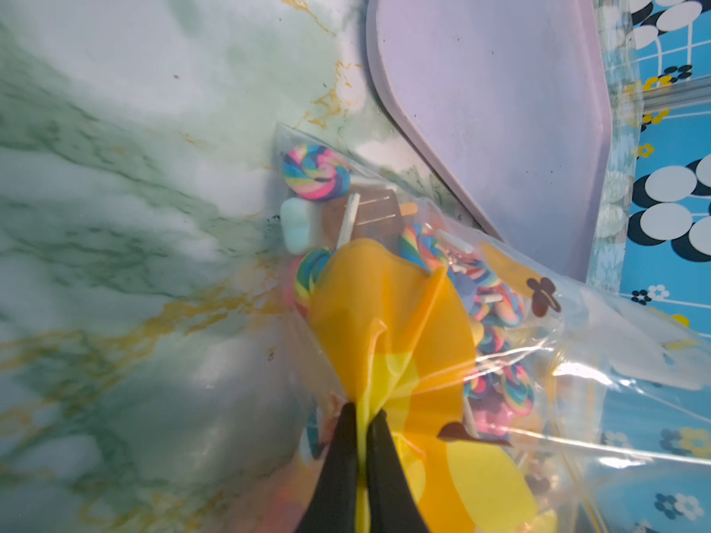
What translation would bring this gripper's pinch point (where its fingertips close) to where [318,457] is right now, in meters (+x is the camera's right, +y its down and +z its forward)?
(-0.014, 0.023, 0.020)

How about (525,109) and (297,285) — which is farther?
(525,109)

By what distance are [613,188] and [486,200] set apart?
46.0 cm

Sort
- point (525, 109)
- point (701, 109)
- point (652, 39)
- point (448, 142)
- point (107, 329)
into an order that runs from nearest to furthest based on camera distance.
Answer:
point (107, 329), point (448, 142), point (525, 109), point (652, 39), point (701, 109)

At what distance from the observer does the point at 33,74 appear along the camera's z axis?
6.8 cm

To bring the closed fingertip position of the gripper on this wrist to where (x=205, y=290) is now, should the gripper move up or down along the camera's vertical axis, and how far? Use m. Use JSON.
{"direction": "up", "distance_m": 0.038}

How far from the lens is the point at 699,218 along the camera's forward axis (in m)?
0.604

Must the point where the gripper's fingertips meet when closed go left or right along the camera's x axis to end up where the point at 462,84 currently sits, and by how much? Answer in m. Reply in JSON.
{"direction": "right", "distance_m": 0.063}

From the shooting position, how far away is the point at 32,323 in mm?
75

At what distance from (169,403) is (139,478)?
21 mm

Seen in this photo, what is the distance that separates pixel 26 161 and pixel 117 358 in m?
0.052

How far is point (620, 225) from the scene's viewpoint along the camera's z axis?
0.577 m

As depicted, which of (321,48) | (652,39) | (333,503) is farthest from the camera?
(652,39)

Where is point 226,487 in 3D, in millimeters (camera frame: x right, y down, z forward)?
(-47, 75, 113)

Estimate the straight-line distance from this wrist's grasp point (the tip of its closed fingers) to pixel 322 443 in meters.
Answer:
0.017

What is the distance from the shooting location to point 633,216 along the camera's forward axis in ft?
2.236

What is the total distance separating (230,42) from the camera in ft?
0.306

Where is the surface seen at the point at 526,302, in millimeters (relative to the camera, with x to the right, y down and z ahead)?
(79, 15, 139)

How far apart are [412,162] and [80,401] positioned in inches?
6.00

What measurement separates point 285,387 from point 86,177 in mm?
92

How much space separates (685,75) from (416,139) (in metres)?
0.874

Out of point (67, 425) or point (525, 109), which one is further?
point (525, 109)

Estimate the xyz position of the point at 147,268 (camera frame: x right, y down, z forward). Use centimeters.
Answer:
(-6.2, 0.0, 8.8)

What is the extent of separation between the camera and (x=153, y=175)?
0.281ft

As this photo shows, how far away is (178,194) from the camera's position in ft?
0.297

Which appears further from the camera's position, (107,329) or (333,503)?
(107,329)

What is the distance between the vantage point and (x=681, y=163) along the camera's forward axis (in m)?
0.638
